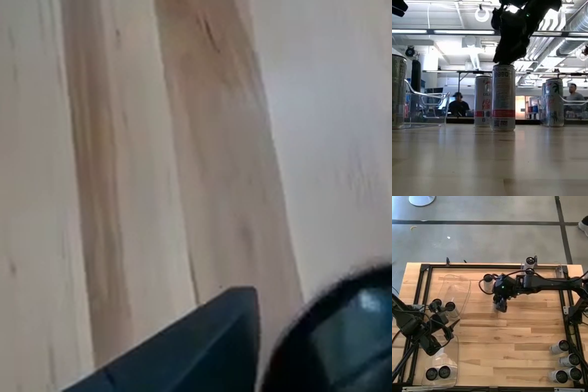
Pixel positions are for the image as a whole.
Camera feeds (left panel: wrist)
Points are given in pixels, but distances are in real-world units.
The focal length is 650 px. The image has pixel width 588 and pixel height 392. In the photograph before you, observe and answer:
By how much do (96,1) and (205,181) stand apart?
106mm

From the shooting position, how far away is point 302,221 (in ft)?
0.902

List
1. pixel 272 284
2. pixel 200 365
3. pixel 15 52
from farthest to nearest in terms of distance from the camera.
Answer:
pixel 15 52, pixel 272 284, pixel 200 365

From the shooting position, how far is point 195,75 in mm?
306

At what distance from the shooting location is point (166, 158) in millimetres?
298

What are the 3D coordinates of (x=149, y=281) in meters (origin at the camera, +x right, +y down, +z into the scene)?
(-0.018, 0.036, 0.285)

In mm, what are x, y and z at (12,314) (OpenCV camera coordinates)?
(-73, 50, 297)

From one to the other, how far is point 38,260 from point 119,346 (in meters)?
0.052

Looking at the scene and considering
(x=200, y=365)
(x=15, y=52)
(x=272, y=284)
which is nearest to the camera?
(x=200, y=365)

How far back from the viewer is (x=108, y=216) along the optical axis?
0.298m

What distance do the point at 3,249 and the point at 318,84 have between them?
154 millimetres

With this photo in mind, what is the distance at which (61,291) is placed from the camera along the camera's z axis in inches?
11.59

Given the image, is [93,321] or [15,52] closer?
[93,321]

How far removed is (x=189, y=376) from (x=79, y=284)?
0.730 feet

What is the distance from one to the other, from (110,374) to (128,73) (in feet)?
0.821

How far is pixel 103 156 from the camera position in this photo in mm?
306

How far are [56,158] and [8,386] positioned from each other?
9.8 cm

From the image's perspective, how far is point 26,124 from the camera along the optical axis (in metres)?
0.320

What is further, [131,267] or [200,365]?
[131,267]

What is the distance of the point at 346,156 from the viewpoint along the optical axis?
27.7 cm

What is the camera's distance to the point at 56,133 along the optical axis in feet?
1.034

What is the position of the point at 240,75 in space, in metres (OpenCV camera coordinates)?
(0.021, -0.055, 0.300)
